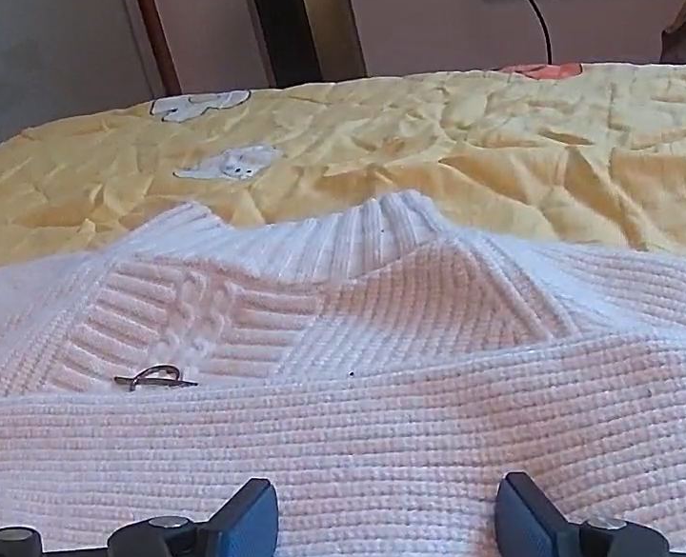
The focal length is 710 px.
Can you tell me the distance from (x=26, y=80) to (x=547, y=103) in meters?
1.014

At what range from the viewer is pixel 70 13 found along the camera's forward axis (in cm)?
120.8

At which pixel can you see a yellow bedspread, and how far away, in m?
(598, 148), 0.301 m

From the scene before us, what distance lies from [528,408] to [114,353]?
0.146m

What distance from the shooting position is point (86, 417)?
207 mm

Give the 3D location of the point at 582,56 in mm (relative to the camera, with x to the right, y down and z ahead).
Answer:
(403, -387, 1128)

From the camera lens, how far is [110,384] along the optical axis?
22.9 cm

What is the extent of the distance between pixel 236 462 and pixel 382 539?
49mm

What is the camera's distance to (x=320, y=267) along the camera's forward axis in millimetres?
253

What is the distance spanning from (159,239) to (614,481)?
21.0cm

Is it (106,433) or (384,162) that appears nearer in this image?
(106,433)

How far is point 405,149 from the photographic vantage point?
357 millimetres

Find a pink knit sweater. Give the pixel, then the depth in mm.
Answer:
(408, 377), 184 mm

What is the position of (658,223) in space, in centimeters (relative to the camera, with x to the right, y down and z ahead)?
(11.8, -2.2, 24.8)

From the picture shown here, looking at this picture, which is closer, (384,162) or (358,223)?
(358,223)

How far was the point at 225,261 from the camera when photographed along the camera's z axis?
26.1cm

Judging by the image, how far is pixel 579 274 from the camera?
0.209 meters

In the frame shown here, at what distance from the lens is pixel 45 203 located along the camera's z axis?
1.474ft

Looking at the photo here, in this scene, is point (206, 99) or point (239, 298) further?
point (206, 99)
